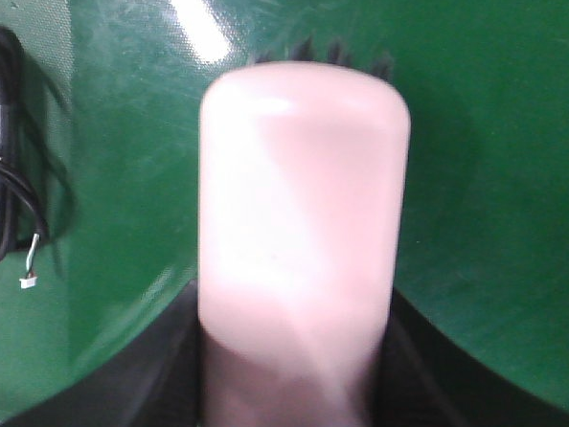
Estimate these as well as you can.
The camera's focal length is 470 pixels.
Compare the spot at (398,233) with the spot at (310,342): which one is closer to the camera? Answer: Should be the spot at (310,342).
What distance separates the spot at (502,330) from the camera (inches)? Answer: Close to 8.8 inches.
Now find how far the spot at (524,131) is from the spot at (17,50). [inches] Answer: Somewhere around 8.4 inches.
